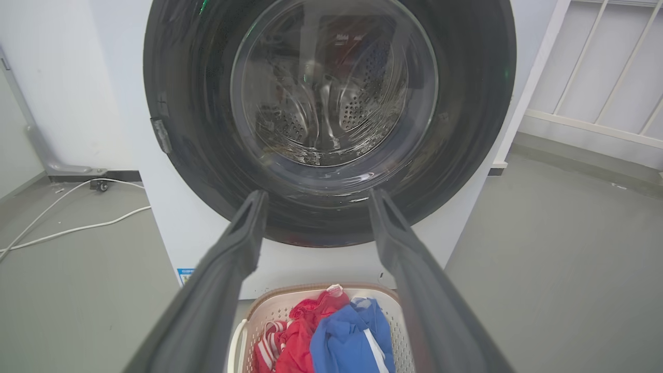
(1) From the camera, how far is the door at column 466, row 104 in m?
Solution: 0.364
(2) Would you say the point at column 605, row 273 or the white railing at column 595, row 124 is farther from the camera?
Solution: white railing at column 595, row 124
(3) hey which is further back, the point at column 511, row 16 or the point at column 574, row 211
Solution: point at column 574, row 211
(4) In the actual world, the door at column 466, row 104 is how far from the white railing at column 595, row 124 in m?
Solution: 1.708
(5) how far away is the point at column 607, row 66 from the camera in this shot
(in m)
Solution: 1.264
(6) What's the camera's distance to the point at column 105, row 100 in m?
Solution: 0.851
